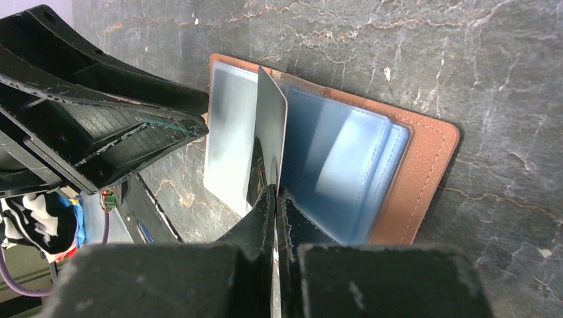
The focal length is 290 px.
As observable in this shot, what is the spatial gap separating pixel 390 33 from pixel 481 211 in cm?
7.4

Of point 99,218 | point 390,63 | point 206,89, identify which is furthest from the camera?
point 99,218

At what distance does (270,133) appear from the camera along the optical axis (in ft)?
0.48

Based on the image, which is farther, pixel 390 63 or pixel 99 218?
pixel 99 218

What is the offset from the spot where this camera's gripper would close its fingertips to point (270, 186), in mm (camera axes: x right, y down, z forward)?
(-3, -4, -12)

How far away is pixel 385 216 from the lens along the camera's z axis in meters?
0.12

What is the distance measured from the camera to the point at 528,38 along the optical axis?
84 millimetres

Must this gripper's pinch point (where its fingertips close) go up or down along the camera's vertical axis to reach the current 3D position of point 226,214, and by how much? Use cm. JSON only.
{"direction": "down", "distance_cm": 2.6}

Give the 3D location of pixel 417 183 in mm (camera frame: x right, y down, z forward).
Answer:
(53, 9, 110)

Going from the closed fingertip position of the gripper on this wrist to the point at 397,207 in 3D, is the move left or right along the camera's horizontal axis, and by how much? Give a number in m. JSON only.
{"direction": "right", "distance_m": 0.049}

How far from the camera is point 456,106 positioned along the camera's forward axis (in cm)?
10.0

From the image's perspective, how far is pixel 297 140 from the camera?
0.479 ft

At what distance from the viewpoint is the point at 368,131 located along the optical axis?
11.7 cm

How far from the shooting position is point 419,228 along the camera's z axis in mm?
116

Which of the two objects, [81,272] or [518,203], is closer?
[81,272]

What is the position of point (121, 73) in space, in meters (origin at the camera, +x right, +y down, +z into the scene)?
(-0.107, -0.058, 0.192)

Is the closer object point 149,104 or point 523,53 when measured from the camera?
point 523,53

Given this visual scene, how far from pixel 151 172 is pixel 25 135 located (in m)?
0.18

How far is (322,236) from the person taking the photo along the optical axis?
0.274 ft

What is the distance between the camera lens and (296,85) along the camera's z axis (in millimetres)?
150

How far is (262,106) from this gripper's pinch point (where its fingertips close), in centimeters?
4.7

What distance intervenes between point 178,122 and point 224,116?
0.03 meters

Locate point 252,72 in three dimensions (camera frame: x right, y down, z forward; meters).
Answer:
(-0.016, -0.051, 0.168)

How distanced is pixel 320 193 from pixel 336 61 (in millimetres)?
63

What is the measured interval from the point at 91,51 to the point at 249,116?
0.386 ft

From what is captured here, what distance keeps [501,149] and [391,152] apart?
3.5 cm

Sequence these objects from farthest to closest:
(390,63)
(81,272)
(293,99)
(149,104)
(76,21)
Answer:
(76,21)
(149,104)
(293,99)
(390,63)
(81,272)
